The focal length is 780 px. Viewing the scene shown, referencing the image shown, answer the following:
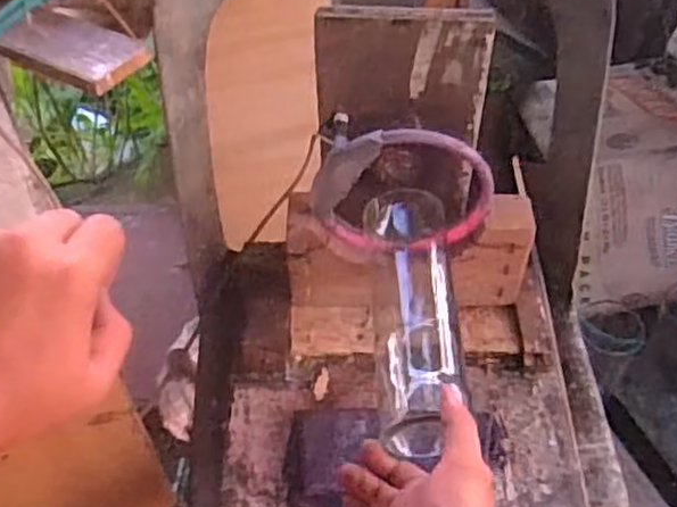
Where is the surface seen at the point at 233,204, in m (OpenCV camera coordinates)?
(-0.137, -0.064, 1.032)

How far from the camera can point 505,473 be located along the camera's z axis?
0.633 metres

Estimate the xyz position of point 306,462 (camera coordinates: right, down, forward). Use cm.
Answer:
(-2.6, 17.3, 63.3)

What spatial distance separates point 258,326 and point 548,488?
0.960 ft

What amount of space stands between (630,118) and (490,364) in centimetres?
50.6

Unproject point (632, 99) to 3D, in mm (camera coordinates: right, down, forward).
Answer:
(412, -215, 1091)

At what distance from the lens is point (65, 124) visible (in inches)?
61.47

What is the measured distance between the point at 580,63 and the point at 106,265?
465mm

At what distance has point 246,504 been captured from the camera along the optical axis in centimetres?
61.7

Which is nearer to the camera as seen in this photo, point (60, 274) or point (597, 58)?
point (60, 274)

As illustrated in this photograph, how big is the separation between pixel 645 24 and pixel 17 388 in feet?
3.942

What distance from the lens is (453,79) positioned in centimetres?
64.7

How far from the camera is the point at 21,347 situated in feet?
1.103

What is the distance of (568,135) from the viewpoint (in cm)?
70.4

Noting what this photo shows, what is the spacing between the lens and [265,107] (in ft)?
3.192

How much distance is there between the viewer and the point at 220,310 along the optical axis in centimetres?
76.5

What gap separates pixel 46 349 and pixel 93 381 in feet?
0.131

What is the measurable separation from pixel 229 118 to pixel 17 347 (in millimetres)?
684

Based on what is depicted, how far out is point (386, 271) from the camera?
661mm

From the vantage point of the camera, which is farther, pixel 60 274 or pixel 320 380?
pixel 320 380
